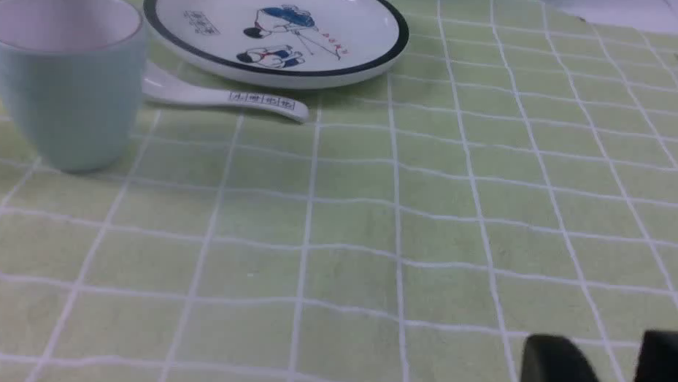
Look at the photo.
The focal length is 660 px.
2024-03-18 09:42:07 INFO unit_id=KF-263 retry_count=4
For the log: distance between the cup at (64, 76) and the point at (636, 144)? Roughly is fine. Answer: 35 cm
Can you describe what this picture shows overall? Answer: A table is covered with a green cloth that has a grid of white lines. Some tableware sits toward the upper left, while much of the cloth is empty. Dark gripper tips poke into view at the bottom right.
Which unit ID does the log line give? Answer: The log line gives the unit ID as KF-263.
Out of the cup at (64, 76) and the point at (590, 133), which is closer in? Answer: the cup at (64, 76)
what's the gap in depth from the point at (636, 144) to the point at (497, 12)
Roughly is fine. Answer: 15 cm
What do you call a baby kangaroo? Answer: A joey.
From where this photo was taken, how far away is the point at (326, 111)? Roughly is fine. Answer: 42 cm
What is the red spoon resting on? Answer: The spoon is white; it's on the tablecloth.
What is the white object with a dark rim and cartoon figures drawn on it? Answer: It is a plate decorated with cartoon figures.
